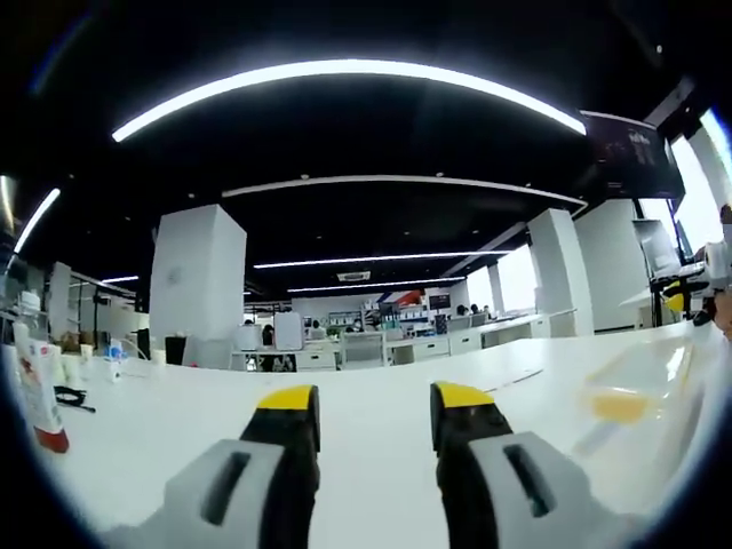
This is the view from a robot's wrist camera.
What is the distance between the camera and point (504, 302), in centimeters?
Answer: It's roughly 559.4 centimeters from the lens.
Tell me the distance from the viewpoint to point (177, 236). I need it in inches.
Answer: I'd say 94.3 inches.
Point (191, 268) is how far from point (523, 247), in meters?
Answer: Close to 6.403 meters.
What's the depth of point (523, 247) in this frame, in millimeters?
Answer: 4963 millimeters or so.
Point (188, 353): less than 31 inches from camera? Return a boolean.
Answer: false
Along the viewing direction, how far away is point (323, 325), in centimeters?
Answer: Maybe 498.4 centimeters.
